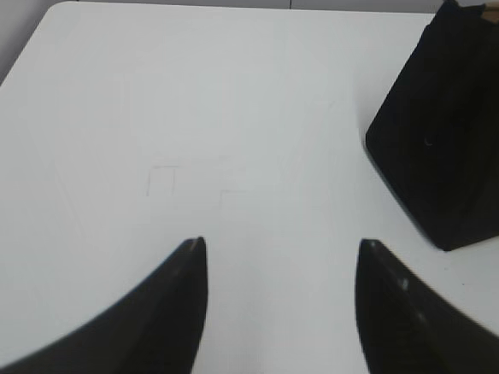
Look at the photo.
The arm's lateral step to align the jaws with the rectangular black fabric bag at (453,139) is 14 cm to the right.
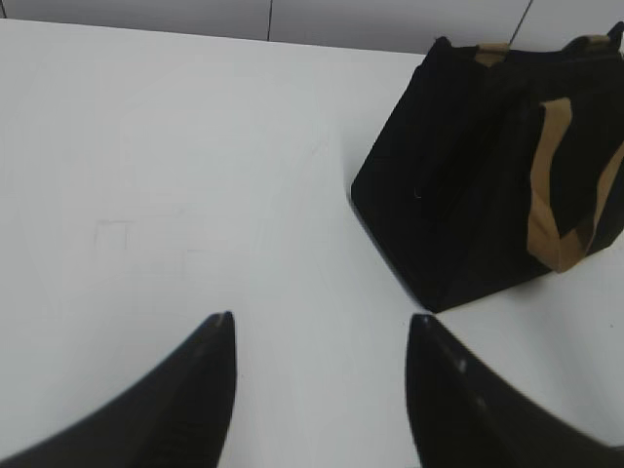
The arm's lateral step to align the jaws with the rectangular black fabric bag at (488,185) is 12 cm to the right.
